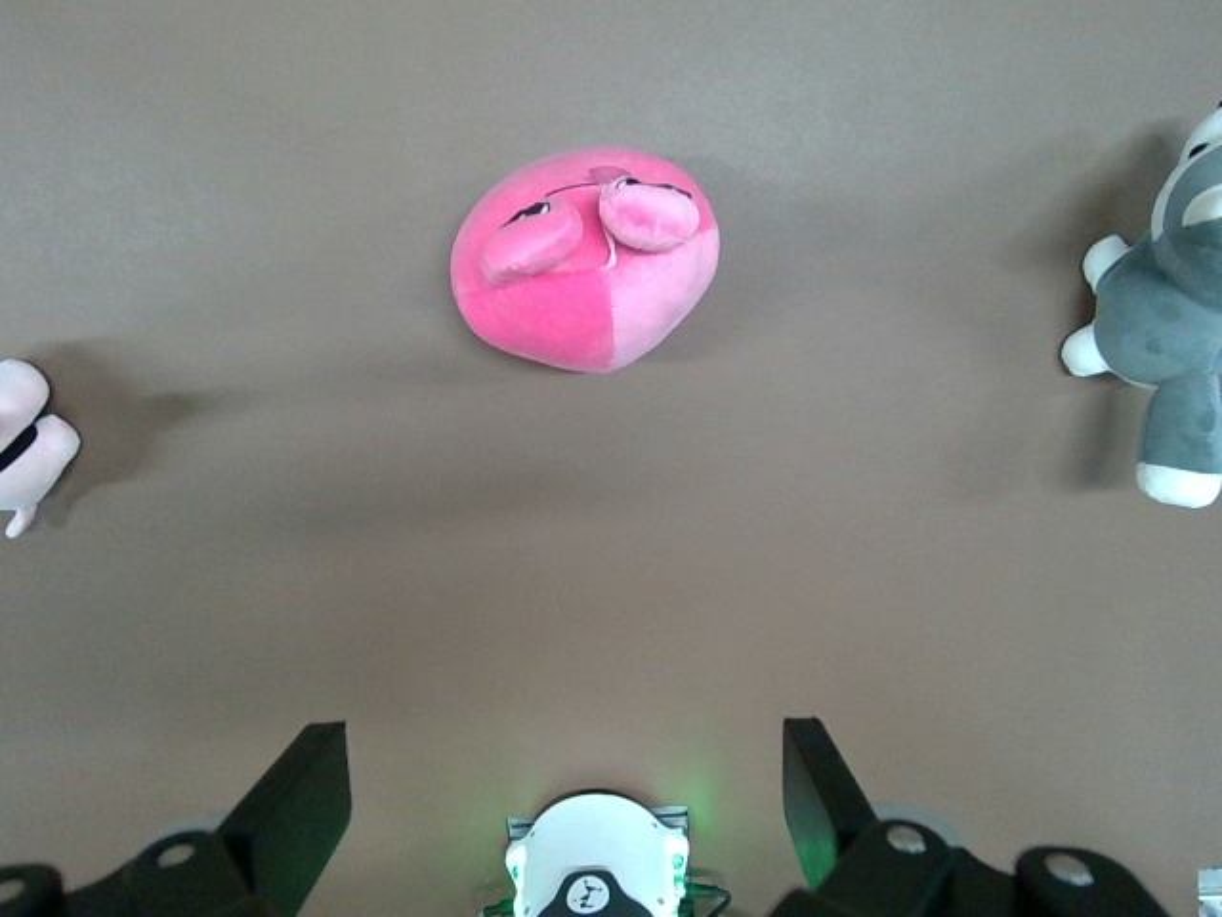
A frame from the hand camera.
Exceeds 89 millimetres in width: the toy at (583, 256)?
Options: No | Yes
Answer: Yes
